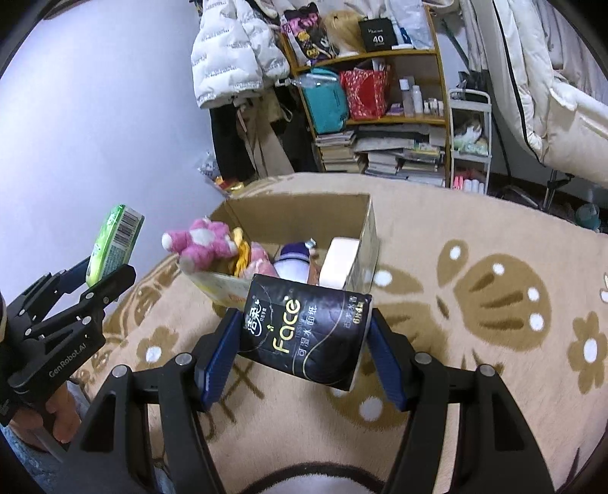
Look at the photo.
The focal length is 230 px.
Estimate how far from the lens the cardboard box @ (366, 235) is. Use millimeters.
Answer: 247
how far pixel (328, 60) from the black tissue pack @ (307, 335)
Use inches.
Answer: 45.5
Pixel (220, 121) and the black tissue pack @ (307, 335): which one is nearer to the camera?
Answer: black tissue pack @ (307, 335)
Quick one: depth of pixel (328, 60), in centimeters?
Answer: 80.2
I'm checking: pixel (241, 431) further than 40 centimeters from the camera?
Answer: No.
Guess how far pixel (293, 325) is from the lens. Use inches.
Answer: 4.2
